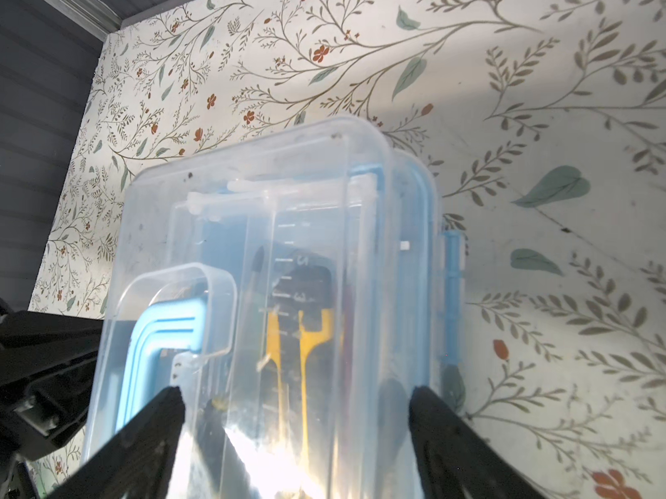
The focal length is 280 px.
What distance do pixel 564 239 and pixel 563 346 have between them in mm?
51

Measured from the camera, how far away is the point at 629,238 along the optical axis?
155 millimetres

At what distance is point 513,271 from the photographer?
0.171 metres

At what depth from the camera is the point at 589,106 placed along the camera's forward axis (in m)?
0.169

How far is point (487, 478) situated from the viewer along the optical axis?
63 millimetres

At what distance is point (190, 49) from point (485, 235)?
16.06 inches

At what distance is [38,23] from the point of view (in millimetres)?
435

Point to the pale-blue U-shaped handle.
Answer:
[167,323]

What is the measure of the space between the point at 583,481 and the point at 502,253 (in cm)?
10.4

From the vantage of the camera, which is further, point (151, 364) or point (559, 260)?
point (559, 260)

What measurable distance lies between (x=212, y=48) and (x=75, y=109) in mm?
416

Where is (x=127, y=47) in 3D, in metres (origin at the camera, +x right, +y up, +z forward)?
(-0.358, 0.330, 0.437)

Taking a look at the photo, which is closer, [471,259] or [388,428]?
[388,428]

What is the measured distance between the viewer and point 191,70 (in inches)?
13.46

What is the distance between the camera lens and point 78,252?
411 mm

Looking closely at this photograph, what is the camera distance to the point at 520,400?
16.2 cm

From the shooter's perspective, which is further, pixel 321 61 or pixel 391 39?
pixel 321 61

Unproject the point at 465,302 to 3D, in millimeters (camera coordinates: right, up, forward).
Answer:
(76, -29, 178)
